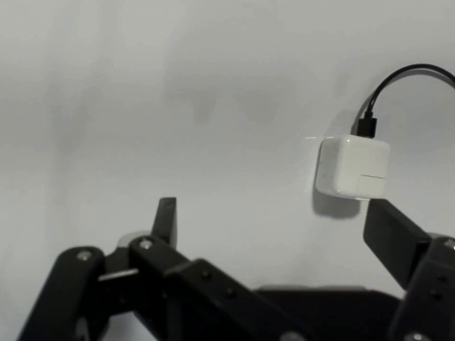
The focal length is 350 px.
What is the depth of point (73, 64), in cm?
21.6
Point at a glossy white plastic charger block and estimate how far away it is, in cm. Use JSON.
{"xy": [354, 157], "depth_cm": 25.4}
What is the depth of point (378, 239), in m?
0.148
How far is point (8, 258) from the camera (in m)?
0.211
